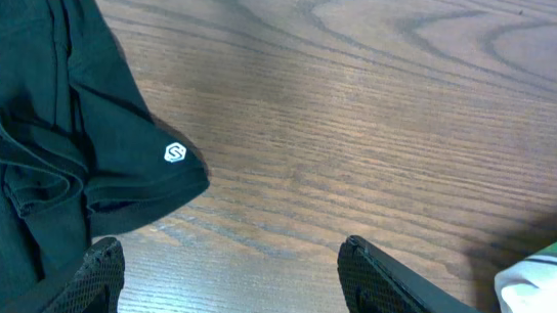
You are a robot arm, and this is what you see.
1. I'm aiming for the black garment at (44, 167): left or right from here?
Left
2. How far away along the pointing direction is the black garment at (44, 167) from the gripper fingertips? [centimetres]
~14.5 centimetres
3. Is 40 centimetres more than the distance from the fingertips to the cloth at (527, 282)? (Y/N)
Y
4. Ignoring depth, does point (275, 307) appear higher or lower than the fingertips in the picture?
Lower
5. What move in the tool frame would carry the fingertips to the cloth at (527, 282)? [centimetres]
Right 23.6 centimetres, down 14.8 centimetres and forward 11.5 centimetres
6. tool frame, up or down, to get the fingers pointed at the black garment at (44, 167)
Down
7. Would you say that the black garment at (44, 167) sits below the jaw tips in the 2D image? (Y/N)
N
